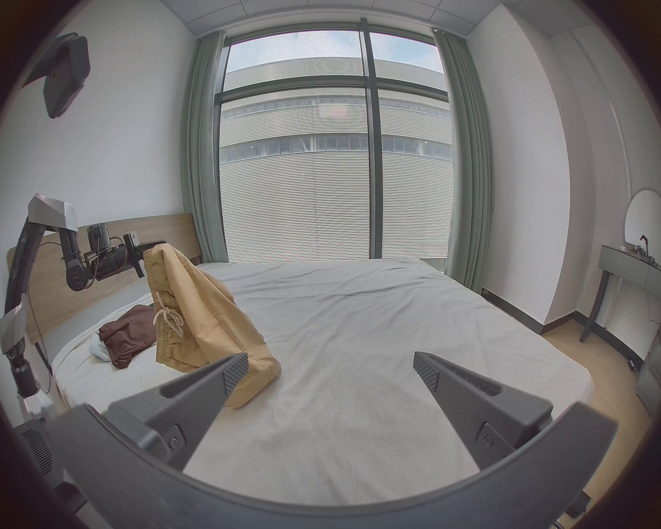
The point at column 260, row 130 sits 131 cm from the camera.
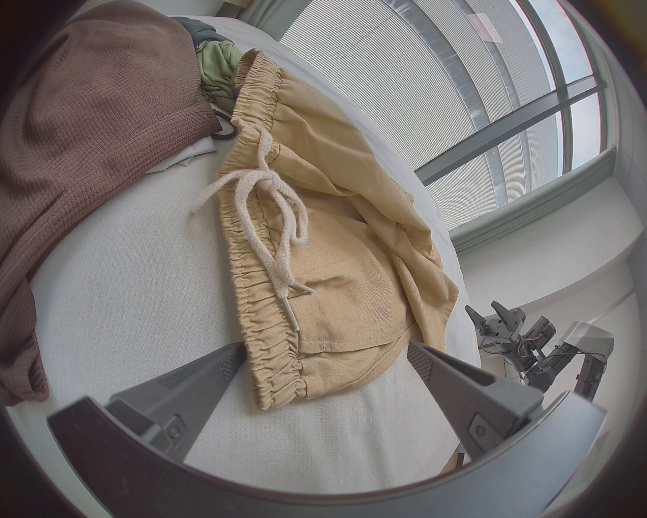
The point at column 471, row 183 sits 111 cm from the camera.
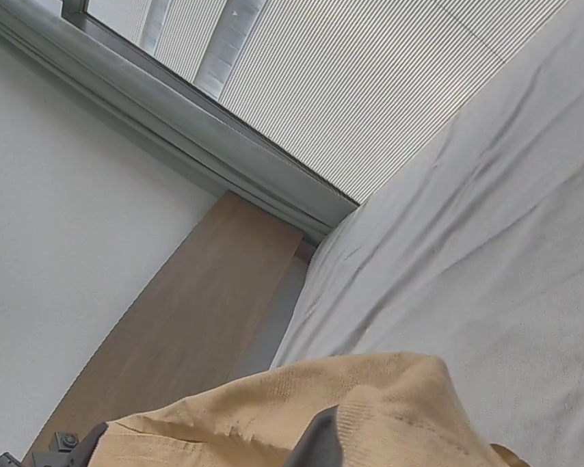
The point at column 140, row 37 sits 143 cm from the camera.
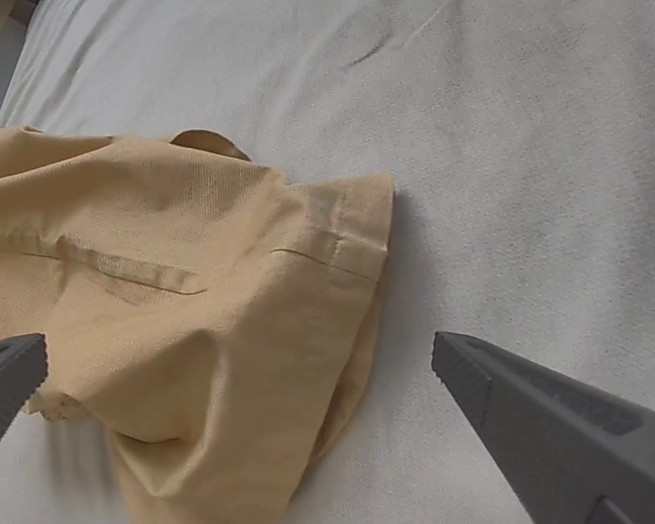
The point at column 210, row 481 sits 15 cm from the camera.
